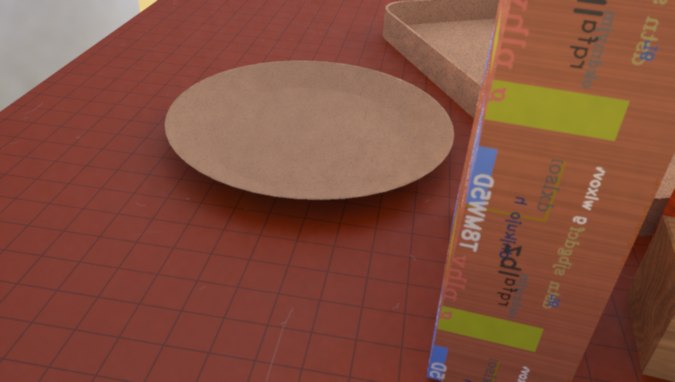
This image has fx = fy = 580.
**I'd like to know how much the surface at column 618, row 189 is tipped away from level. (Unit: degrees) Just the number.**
90

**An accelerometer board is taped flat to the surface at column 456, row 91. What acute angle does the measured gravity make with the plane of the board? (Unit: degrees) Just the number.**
0

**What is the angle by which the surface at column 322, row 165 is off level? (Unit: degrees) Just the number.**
0

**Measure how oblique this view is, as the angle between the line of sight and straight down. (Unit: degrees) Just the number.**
55

